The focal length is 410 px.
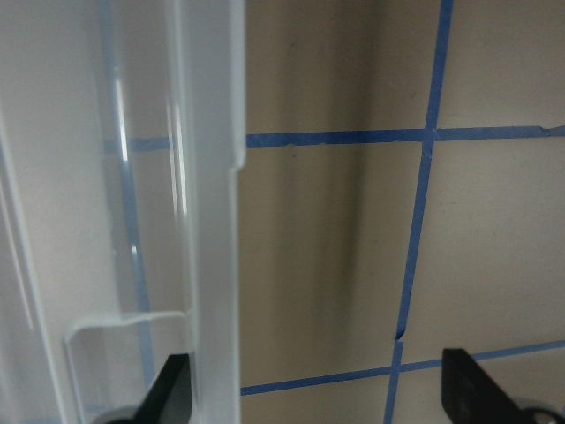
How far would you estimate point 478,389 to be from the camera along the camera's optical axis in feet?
0.39

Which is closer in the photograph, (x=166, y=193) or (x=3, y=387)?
(x=166, y=193)

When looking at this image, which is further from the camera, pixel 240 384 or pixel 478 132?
pixel 240 384

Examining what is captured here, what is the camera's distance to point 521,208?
37.4 centimetres

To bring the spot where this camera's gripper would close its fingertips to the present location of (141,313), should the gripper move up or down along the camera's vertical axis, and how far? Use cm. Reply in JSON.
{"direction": "down", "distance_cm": 2.6}

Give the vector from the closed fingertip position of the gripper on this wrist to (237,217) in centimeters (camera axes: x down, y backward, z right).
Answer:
(-5.3, -16.4, -4.8)

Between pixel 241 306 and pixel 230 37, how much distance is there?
0.703ft

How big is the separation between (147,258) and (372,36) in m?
0.23

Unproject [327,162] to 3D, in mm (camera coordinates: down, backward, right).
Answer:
(-38, -321, 33)

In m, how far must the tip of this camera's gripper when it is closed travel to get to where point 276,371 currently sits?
0.25

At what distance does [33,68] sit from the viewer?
0.26 meters

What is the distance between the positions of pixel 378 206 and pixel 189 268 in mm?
164

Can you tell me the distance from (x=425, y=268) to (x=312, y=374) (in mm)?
149

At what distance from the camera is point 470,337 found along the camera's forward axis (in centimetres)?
42.3

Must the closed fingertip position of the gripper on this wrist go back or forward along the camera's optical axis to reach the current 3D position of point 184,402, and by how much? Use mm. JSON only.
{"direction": "back", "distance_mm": 25}

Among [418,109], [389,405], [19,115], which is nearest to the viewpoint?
[19,115]

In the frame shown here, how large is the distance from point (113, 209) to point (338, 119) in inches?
7.09

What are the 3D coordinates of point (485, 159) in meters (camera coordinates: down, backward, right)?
(-0.045, -0.348, 0.170)

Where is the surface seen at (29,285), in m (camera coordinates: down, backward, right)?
(0.056, -0.310, -0.193)

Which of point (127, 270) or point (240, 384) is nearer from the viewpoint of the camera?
point (127, 270)

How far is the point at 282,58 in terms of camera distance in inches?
11.27

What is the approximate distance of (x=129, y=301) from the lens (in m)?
0.33

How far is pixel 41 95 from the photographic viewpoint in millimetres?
265

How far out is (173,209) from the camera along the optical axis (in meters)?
0.31

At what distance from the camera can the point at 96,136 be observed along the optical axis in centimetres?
28.1

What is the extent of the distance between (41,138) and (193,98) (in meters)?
0.10

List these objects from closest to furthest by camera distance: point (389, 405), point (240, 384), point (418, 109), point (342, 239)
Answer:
point (418, 109)
point (342, 239)
point (240, 384)
point (389, 405)
